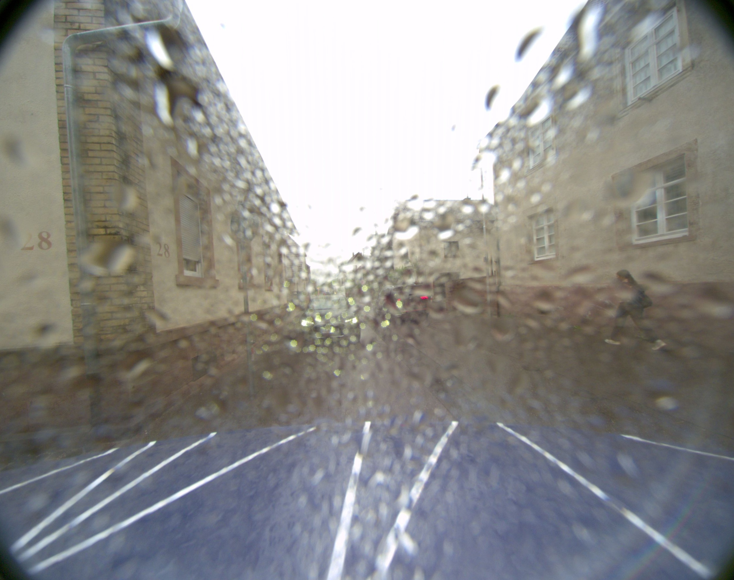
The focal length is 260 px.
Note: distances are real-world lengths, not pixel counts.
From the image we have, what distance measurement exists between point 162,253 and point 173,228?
0.54m

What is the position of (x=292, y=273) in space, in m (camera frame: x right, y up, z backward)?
(-7.54, 1.90, -25.45)

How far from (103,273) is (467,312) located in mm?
12499

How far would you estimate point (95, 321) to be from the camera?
2.84 meters

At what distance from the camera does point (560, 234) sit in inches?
285

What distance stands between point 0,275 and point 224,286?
3.34 metres

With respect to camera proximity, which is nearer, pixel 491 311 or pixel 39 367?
pixel 39 367

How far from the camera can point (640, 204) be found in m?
5.70

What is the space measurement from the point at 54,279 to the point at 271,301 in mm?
7768

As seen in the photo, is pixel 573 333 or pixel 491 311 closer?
pixel 573 333

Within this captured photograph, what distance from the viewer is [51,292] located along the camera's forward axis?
279 cm

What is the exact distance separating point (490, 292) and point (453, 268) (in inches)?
423

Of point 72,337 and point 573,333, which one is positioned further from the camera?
point 573,333

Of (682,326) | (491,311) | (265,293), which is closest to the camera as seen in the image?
(682,326)

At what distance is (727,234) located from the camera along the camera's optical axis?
164 inches

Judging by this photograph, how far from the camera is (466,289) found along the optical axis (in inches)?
495

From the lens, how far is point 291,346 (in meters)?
8.07

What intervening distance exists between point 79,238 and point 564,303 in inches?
383

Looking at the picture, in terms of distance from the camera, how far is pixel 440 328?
954 centimetres

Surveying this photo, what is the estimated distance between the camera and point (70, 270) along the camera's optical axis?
2.71 m

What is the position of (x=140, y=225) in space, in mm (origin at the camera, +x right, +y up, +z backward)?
(-3036, 894, -3427)

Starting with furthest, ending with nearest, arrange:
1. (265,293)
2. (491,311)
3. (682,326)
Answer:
1. (491,311)
2. (265,293)
3. (682,326)

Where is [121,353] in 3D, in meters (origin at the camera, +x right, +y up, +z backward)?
(-2.83, -0.70, -2.95)
